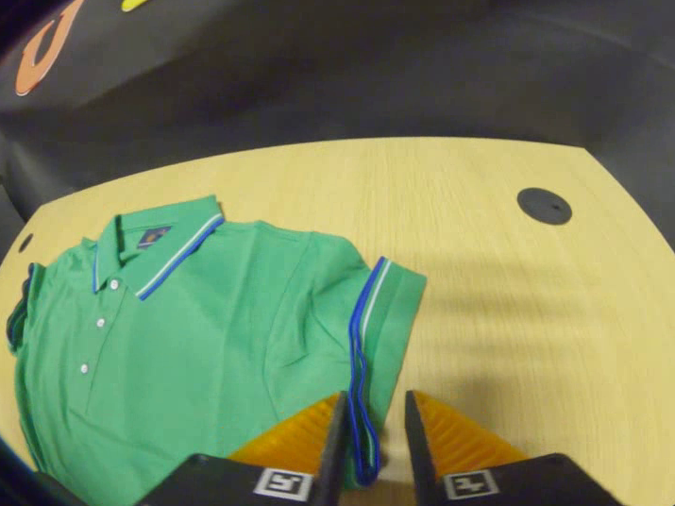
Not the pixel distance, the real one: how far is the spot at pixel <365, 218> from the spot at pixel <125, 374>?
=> About 238 millimetres apart.
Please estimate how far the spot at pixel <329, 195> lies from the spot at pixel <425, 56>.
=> Straight line: 219 millimetres.
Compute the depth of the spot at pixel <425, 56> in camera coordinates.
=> Around 274 millimetres.
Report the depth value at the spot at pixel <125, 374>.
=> Somewhere near 172 millimetres.
